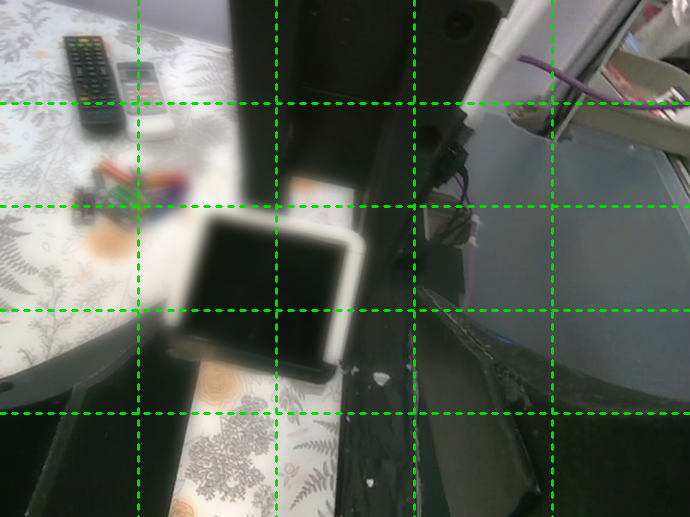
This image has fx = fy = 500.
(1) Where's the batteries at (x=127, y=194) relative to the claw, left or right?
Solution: left
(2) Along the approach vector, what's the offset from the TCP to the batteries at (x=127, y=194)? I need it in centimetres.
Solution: 26.9 cm
